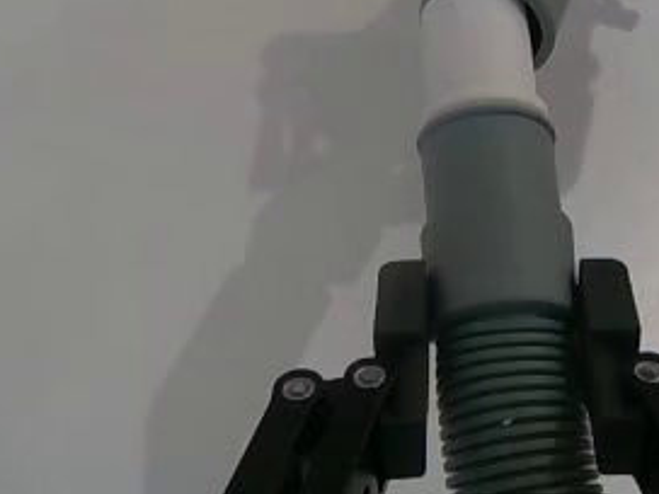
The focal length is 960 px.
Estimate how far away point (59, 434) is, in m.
0.24
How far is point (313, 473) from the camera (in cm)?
14.3
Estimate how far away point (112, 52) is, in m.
0.31
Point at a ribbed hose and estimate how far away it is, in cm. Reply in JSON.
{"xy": [512, 415], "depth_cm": 15.7}
